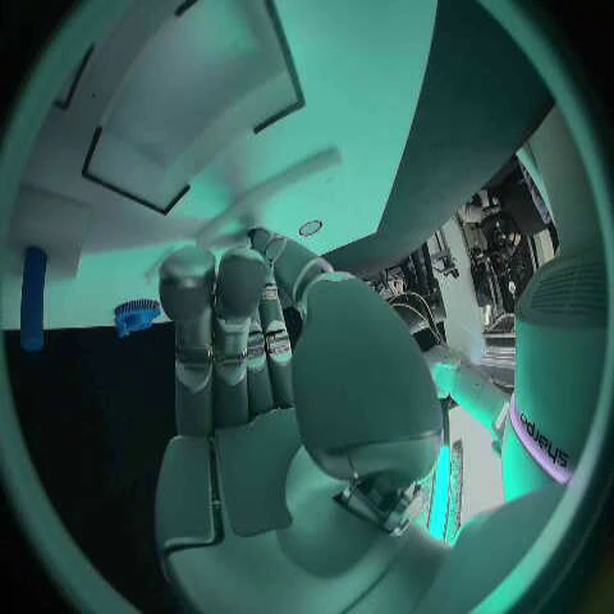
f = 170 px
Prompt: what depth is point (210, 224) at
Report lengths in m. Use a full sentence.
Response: The camera is separated from point (210, 224) by 0.104 m.

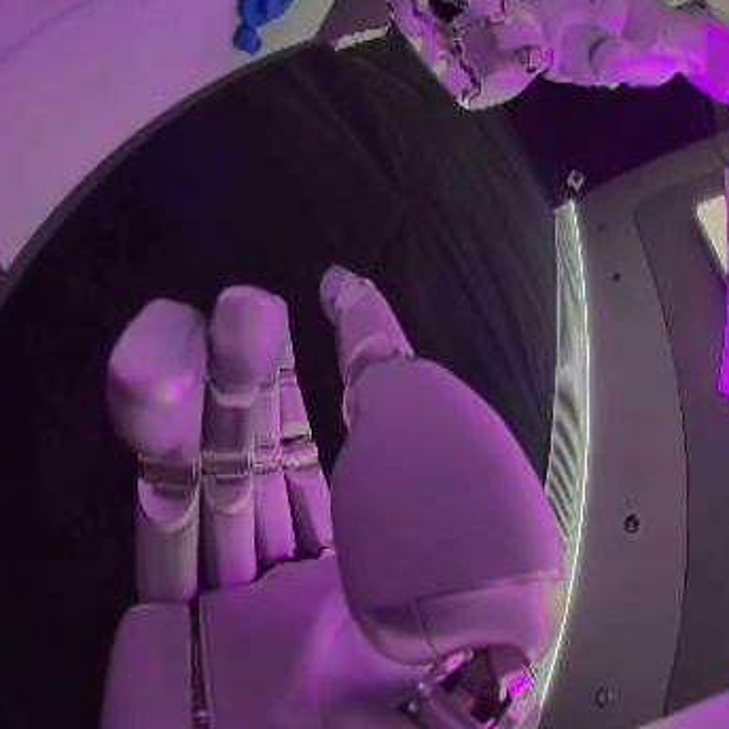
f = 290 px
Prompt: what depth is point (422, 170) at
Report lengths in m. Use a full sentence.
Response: The camera is separated from point (422, 170) by 1.002 m.

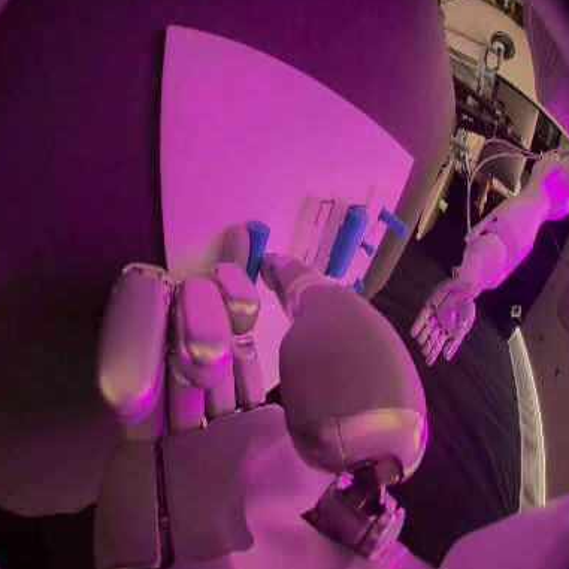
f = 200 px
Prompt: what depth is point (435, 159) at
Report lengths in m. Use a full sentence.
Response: The camera is separated from point (435, 159) by 0.451 m.

